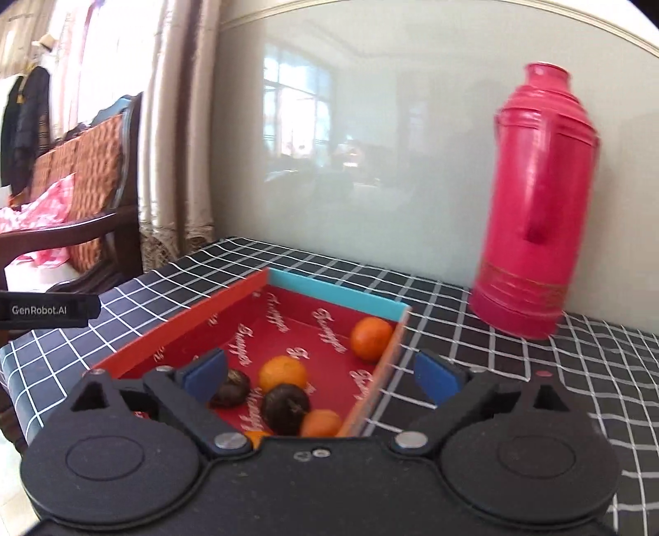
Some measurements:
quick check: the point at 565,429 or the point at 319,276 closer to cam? The point at 565,429.
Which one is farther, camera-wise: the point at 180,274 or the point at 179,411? The point at 180,274.
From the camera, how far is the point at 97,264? 637 millimeters.
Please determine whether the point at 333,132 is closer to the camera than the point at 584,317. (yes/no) No.
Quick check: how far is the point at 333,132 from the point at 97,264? 652 millimeters.
